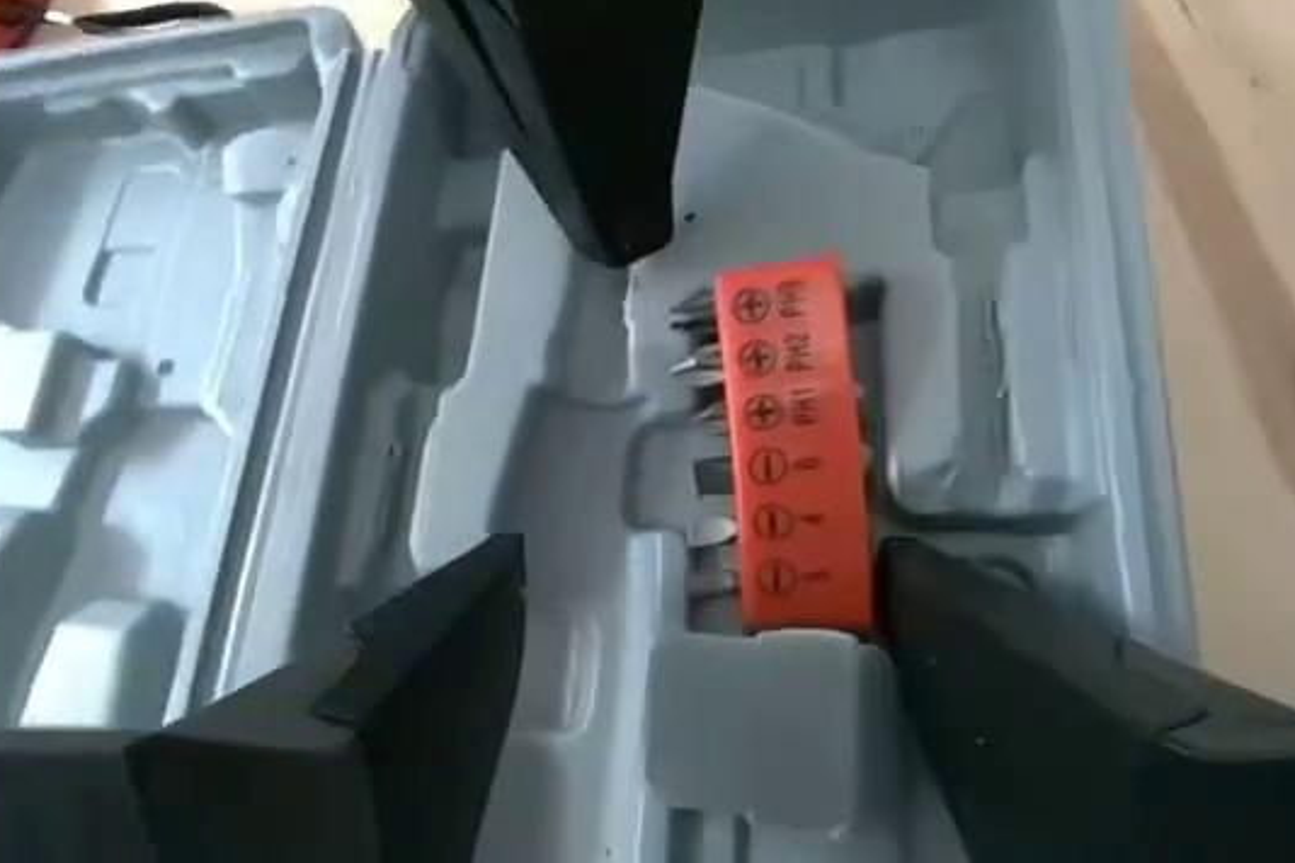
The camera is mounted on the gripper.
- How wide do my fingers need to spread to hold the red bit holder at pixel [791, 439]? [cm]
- 1.7 centimetres
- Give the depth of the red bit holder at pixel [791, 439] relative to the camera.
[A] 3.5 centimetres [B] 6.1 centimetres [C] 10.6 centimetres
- C
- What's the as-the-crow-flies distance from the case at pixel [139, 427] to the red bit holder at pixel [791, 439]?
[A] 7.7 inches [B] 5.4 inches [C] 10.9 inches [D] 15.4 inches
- B
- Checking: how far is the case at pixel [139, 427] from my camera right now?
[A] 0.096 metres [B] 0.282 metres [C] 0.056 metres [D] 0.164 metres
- D
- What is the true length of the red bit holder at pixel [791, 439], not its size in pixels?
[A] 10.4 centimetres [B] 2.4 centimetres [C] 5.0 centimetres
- C
